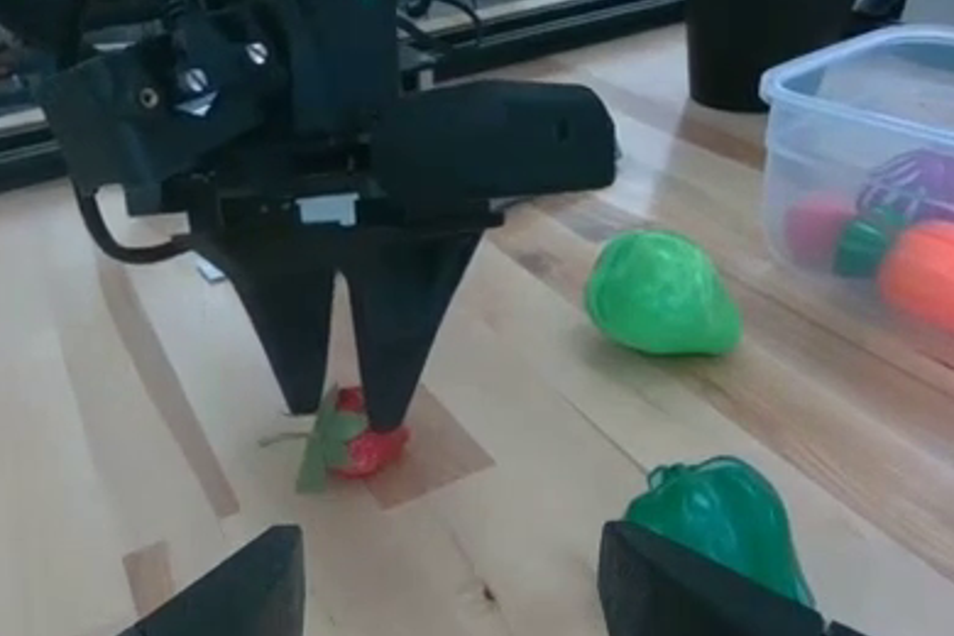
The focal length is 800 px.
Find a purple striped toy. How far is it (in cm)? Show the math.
Position in the image: (928, 187)
Edges: (925, 219), (941, 153)
Size in the image = √((941 - 925)² + (219 - 153)²) = 68 px
True size ≈ 2.6 cm
Depth = focal length × true size / size in the image = 800 × 2.6 / 68 = 30.6 cm
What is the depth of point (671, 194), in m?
0.451
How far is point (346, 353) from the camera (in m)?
0.361
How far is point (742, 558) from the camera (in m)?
0.202
